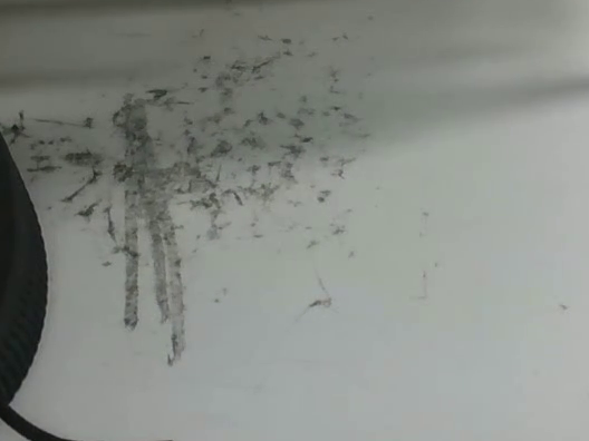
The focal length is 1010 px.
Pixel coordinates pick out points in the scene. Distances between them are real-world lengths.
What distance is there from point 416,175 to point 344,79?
0.238ft

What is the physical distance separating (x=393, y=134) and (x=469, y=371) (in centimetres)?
12.2

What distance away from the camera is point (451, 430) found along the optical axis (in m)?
0.27

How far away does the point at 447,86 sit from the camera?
1.322ft

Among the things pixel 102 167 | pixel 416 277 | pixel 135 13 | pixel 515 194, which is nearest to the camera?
pixel 416 277

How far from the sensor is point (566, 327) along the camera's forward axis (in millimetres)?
297

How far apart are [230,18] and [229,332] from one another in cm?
19.8

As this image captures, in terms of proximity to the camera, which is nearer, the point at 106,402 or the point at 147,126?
the point at 106,402

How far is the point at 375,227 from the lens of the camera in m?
0.34

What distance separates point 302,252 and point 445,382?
0.07 m

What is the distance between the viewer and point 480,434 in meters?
0.27

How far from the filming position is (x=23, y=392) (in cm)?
30.7

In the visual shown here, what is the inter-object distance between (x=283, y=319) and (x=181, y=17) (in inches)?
8.08

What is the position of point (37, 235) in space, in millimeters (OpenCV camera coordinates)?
(-86, 5, 344)

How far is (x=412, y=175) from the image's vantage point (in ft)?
1.19

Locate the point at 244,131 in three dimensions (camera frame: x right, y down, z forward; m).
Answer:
(-0.019, -0.034, 0.397)

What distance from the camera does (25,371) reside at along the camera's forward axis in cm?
30.9

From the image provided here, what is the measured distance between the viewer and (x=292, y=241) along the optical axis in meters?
0.34

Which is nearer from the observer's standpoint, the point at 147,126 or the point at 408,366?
the point at 408,366

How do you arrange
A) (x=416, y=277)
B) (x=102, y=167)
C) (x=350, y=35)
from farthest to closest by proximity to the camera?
(x=350, y=35) → (x=102, y=167) → (x=416, y=277)

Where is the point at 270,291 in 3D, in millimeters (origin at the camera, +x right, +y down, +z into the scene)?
(-8, 23, 326)

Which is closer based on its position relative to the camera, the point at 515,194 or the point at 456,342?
the point at 456,342

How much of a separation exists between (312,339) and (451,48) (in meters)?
0.17
